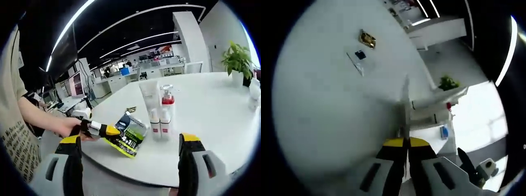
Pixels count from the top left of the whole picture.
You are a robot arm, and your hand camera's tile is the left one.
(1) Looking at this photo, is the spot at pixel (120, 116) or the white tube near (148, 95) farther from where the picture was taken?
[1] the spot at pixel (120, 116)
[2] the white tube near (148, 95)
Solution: [1] the spot at pixel (120, 116)
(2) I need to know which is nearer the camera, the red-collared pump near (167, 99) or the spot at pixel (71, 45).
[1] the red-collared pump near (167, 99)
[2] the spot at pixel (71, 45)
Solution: [1] the red-collared pump near (167, 99)
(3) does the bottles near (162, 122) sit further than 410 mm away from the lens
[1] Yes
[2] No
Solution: [2] No
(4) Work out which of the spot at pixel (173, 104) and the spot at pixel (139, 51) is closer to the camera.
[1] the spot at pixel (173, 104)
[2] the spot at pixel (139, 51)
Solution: [1] the spot at pixel (173, 104)
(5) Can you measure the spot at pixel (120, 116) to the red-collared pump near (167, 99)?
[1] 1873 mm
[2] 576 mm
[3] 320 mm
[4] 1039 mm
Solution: [3] 320 mm
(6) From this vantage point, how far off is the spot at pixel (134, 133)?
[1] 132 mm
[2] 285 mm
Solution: [2] 285 mm
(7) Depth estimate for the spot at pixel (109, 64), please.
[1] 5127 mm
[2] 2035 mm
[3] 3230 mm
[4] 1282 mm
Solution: [1] 5127 mm
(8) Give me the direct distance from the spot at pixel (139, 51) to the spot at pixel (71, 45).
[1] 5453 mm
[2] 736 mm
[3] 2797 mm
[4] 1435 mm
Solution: [1] 5453 mm
